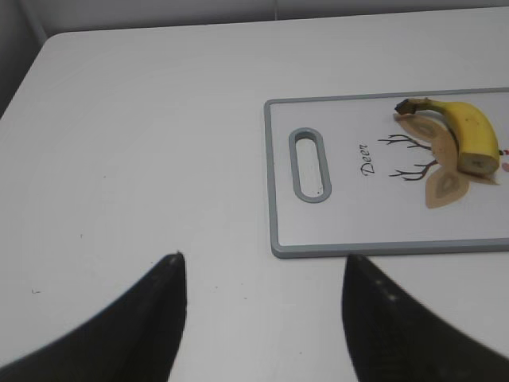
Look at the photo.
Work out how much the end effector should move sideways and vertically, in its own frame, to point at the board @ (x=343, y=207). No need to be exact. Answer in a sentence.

The gripper should go 8 cm to the right and 9 cm down.

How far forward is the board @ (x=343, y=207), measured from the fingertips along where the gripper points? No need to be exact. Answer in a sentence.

It's 26 cm.

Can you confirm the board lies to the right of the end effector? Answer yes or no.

yes

